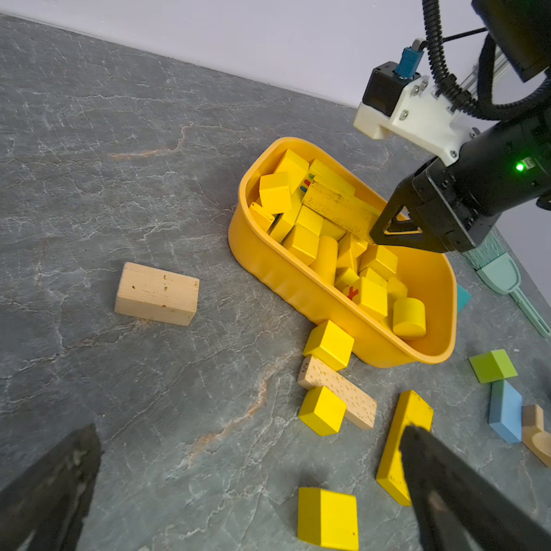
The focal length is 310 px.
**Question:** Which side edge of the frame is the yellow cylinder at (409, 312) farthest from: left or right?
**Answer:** Left

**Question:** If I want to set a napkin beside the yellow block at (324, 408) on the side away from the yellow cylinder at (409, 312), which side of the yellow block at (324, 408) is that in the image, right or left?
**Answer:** Left

